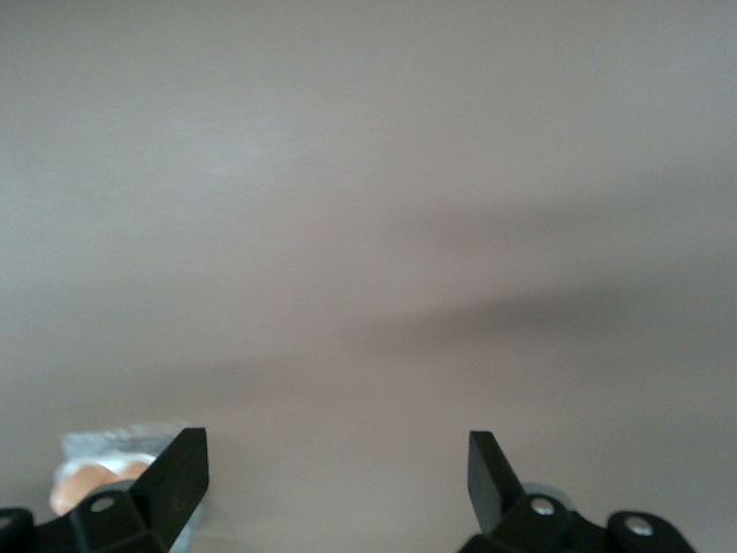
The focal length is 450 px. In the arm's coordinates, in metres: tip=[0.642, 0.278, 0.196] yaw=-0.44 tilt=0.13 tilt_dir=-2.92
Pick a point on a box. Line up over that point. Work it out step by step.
Box: pixel (88, 444)
Going straight down, the gripper lands at: (381, 304)
Gap right in the picture ~ -0.280 m
Gap up in the picture ~ -0.143 m
Picture right, in the arm's axes = (cos(yaw), sin(yaw)) = (cos(-0.44), sin(-0.44)) = (0.905, -0.426)
Picture up, in the arm's axes = (-sin(yaw), cos(yaw)) = (0.426, 0.905)
Move = gap right * picture right + gap up * picture up = -0.280 * (0.905, -0.426) + (-0.143) * (0.426, 0.905) = (-0.314, -0.010) m
New position = tip + move = (0.642, 0.278) + (-0.314, -0.010) = (0.328, 0.268) m
Distance to move = sqrt((-0.314)**2 + (-0.010)**2) = 0.314 m
Lined up before the move (within 0.02 m)? 0.314 >= 0.02, so no
